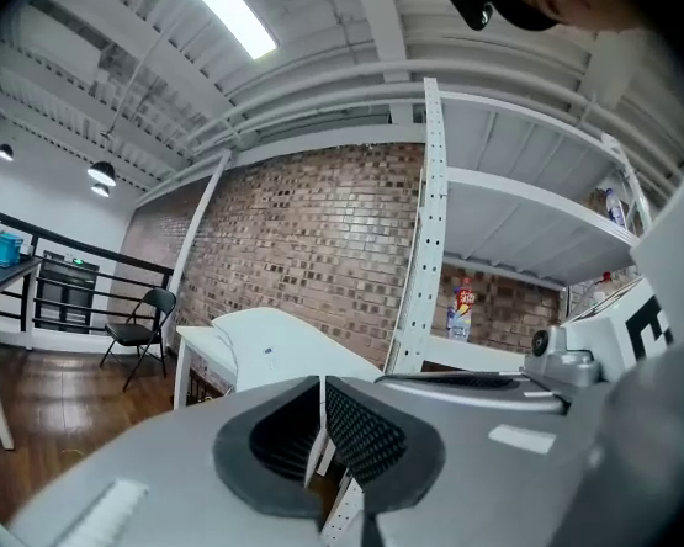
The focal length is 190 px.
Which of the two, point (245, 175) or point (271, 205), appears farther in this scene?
point (245, 175)

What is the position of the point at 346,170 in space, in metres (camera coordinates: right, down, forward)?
(0.049, -0.805, 1.365)

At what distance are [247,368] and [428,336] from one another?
0.385 m

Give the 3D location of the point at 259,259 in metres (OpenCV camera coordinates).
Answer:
(-0.656, -0.119, 1.394)

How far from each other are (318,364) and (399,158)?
1.450 m

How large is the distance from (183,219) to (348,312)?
2701 millimetres

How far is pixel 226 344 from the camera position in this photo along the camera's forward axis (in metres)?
0.693

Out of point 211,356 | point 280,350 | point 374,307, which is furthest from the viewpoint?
point 374,307

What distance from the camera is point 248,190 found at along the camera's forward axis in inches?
66.74

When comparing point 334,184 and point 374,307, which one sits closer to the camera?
point 374,307

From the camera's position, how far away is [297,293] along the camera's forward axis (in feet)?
3.976

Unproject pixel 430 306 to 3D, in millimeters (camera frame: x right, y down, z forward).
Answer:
(180, 64, 359)

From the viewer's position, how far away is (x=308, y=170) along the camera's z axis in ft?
4.887

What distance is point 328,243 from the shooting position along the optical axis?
1.242 m

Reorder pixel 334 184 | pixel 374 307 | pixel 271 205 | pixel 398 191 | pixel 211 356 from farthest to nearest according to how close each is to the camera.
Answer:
pixel 271 205, pixel 334 184, pixel 398 191, pixel 374 307, pixel 211 356

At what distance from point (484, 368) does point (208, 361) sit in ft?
2.880

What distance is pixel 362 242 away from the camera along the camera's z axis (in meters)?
1.170

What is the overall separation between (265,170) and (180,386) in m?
1.945

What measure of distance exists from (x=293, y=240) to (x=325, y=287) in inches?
17.88

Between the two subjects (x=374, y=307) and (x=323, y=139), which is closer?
(x=374, y=307)

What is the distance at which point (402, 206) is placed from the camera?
1156 millimetres

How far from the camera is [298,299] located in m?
1.196

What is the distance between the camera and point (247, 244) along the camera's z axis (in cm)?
148.6
